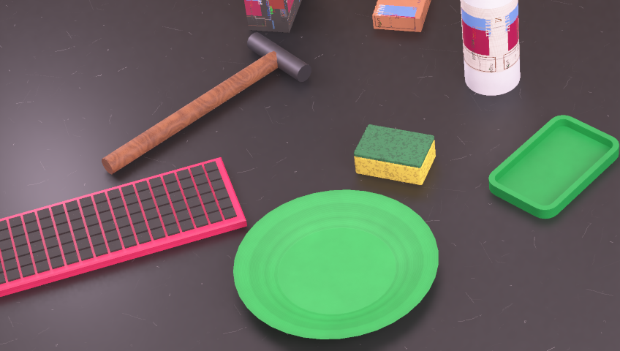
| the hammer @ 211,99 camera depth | 7.8 feet. |
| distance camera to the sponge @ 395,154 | 7.4 feet. |
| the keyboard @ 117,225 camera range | 7.3 feet. |
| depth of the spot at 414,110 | 7.7 feet. |
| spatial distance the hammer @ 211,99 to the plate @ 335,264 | 1.2 feet. |
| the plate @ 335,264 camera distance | 7.1 feet. |
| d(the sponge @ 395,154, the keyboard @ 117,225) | 1.2 feet. |
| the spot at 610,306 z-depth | 6.8 feet. |
